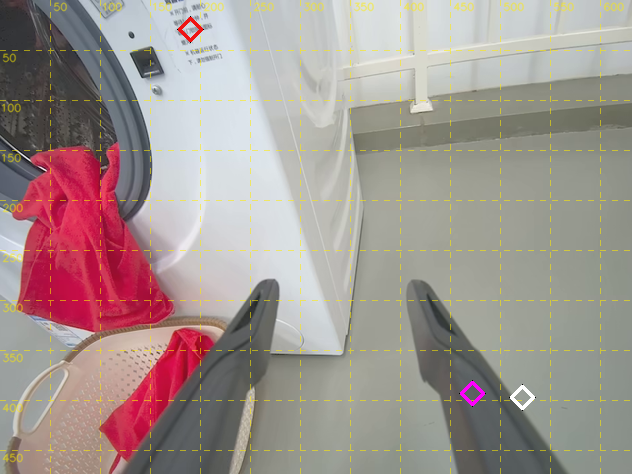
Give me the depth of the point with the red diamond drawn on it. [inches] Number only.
10.0
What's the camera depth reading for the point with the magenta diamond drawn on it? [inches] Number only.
2.5
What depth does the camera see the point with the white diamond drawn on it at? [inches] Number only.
16.5
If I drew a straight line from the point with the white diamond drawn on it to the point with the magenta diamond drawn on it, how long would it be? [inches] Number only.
19.0
